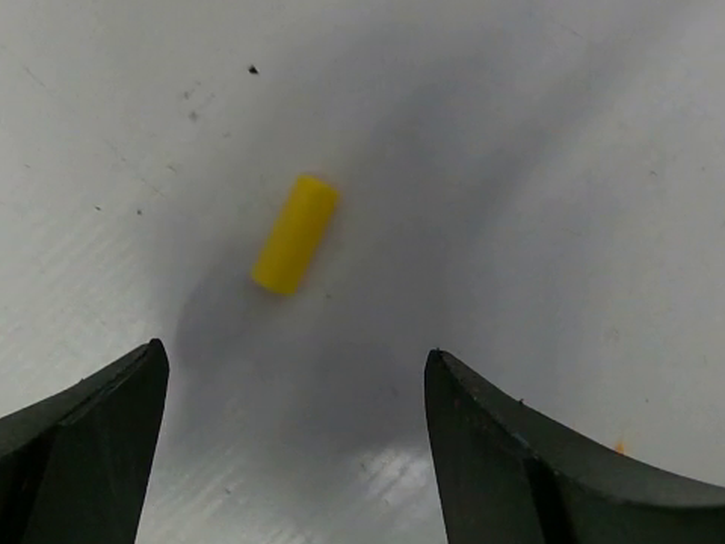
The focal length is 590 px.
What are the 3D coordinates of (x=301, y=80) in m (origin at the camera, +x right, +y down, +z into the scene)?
(-0.016, -0.050, 0.156)

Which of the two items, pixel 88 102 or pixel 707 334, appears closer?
pixel 88 102

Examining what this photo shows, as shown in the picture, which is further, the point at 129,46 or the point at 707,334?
the point at 707,334

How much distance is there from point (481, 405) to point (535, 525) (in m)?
0.032

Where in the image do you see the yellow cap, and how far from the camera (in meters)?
(295, 233), 0.157 meters

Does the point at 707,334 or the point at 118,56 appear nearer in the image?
the point at 118,56

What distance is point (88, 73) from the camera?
15.0cm

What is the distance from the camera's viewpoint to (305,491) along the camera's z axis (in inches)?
6.56

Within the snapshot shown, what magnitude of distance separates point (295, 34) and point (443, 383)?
96 mm

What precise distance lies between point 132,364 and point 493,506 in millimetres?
77

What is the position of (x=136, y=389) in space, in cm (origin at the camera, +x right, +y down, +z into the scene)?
(-4.7, 2.4, 12.0)

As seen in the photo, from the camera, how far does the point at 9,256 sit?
152 mm

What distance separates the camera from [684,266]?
0.561ft

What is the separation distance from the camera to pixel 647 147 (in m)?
0.167

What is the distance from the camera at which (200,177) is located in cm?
15.5

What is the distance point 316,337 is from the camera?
163 mm

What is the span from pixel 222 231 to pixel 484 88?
0.079 m

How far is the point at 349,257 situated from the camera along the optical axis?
161 mm
